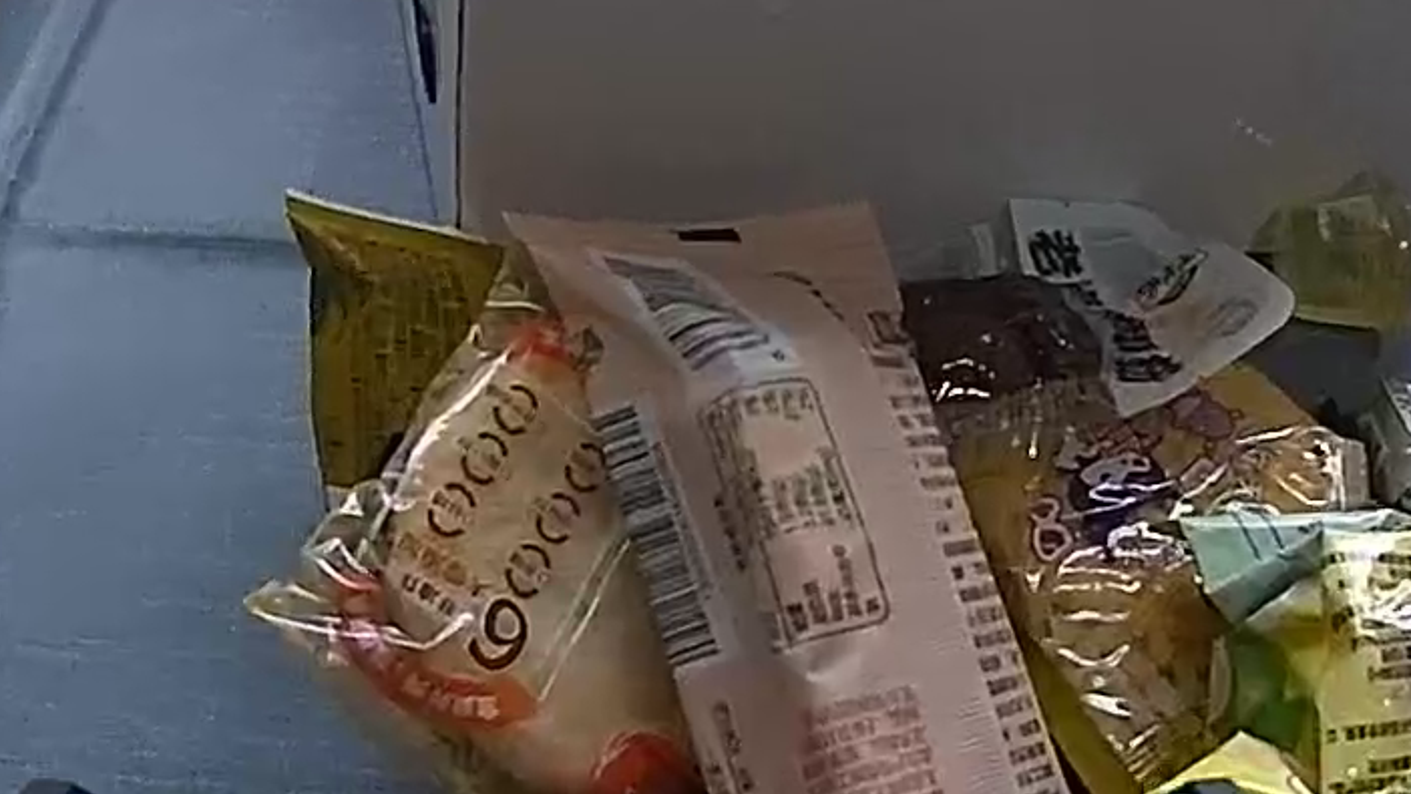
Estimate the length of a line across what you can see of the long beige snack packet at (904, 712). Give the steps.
True span ~ 4.8 cm
Edges: (703, 775), (1026, 675)
Span in pixels = sqrt((1026 - 703)**2 + (775 - 675)**2) = 338 px
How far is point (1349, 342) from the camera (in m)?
0.276
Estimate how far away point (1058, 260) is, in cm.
25.1
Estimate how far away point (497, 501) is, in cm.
17.6
